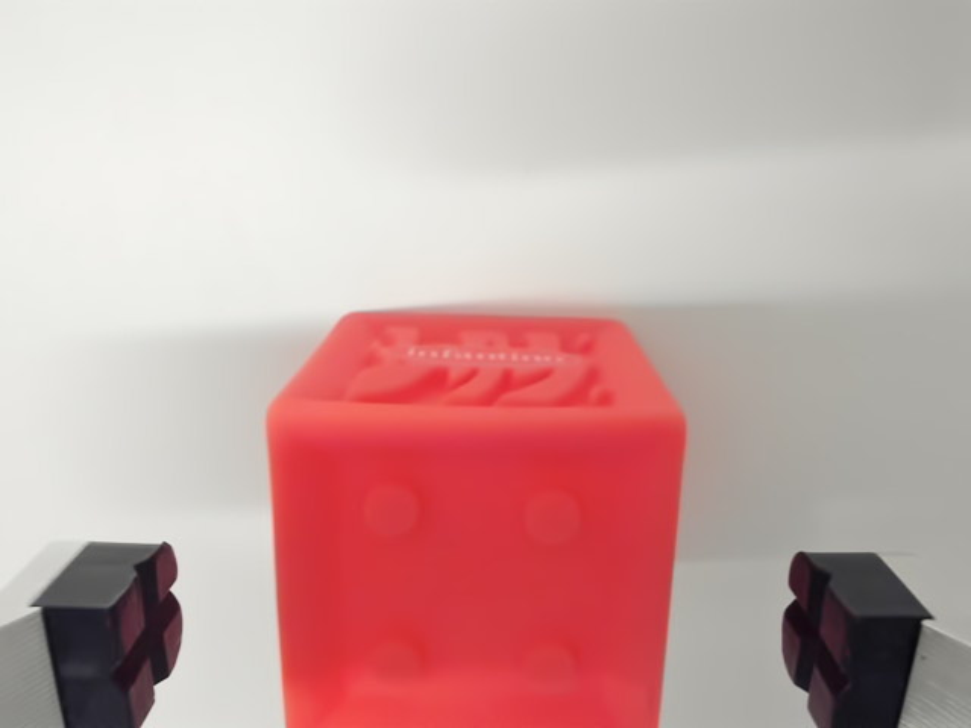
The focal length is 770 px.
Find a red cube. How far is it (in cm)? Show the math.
Location: (477, 469)
Edges: (275, 520), (675, 520)
Apparent size = 675 − 275 = 400 px
True size ≈ 5.3 cm
Distance = focal length × true size ÷ apparent size = 770 × 5.3 ÷ 400 = 10.2 cm
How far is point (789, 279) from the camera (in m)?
0.14
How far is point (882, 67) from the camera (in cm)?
13.0
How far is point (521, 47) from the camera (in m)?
0.13
